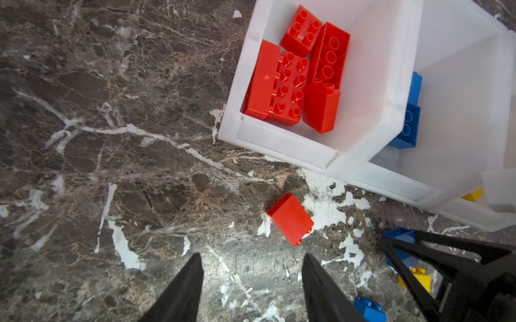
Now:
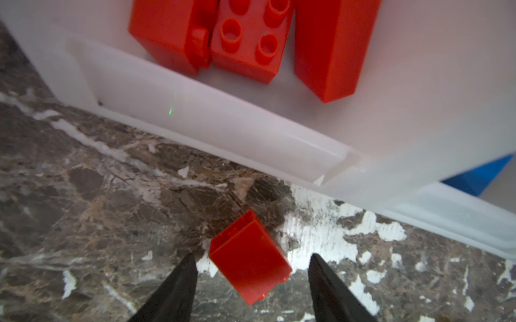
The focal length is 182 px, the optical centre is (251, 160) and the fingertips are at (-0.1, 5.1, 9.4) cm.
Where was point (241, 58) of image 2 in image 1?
[282, 116]
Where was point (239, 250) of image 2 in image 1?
[286, 212]
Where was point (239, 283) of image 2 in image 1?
[287, 233]
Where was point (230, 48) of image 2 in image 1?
[279, 112]
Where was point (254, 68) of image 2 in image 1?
[288, 120]
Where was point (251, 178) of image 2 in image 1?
[285, 175]
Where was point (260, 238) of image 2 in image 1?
[297, 205]
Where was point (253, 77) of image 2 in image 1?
[286, 124]
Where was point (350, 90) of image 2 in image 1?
[331, 128]
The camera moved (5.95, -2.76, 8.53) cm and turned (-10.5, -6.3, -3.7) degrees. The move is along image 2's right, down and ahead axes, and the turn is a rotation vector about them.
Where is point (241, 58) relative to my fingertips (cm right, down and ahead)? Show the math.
In image 1: (282, 116)
Lens distortion: small
Corrected for the turn = (282, 116) rotated by (10.5, 6.3, 3.7) degrees = (310, 80)
Shift in x = 310 - 241 = 69 px
Pixels from centre = 310 - 251 = 59 px
Depth = (focal length * move right - pixels from centre * move ahead) / shift = (182 * 5.95 - 59 * 8.53) / 69 = (1082.9 - 503.27) / 69 = 579.63 / 69 = 8.4 cm
Right of the camera ≈ -0.5 cm
Down from the camera ≈ -4.4 cm
Offset = (right, down, depth) - fingertips = (-0.5, -4.4, 8.4) - (-0.1, 5.1, 9.4) = (-0.4, -9.5, -1.0) cm
Is that point where the fingertips would close? no
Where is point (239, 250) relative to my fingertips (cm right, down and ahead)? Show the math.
In image 1: (286, 212)
Lens distortion: small
Corrected for the turn = (286, 212) rotated by (10.5, 6.3, 3.7) degrees = (303, 181)
Shift in y = 181 - 250 = -69 px
Pixels from centre = 181 - 160 = 21 px
Depth = (focal length * move down - pixels from centre * move ahead) / shift = (182 * (-2.76) - 21 * 8.53) / (-69) = (-502.32 - 179.13) / (-69) = -681.45 / (-69) = 9.9 cm
Right of the camera ≈ -0.7 cm
Down from the camera ≈ 4.6 cm
Offset = (right, down, depth) - fingertips = (-0.7, 4.6, 9.9) - (-0.1, 5.1, 9.4) = (-0.6, -0.5, 0.5) cm
Is that point where the fingertips would close? maybe
